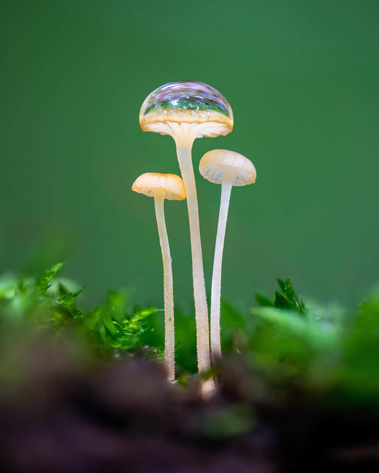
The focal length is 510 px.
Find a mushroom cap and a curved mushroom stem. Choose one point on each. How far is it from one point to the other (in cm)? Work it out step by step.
Mushroom cap: at (186, 107), depth ~ 3.0 cm
Curved mushroom stem: at (195, 254), depth ~ 3.3 cm
Gap across the image ~ 0.9 cm
Depth gap = 3.3 - 3.0 = 0.3 cm
Distance = sqrt(gap across the image**2 + depth gap**2) = sqrt(0.9**2 + 0.3**2) = 0.9 cm
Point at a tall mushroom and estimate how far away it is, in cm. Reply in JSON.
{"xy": [184, 128], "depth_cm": 3.3}
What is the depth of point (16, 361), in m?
0.020
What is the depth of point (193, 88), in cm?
3.1
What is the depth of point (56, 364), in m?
0.020
